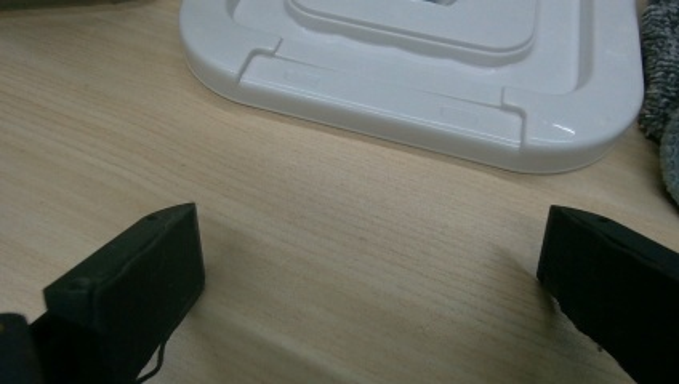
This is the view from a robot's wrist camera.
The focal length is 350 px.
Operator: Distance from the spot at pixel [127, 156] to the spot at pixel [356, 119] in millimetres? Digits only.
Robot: 77
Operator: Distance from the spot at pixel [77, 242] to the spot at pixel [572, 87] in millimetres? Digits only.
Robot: 169
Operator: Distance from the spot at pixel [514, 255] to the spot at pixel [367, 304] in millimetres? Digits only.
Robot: 46
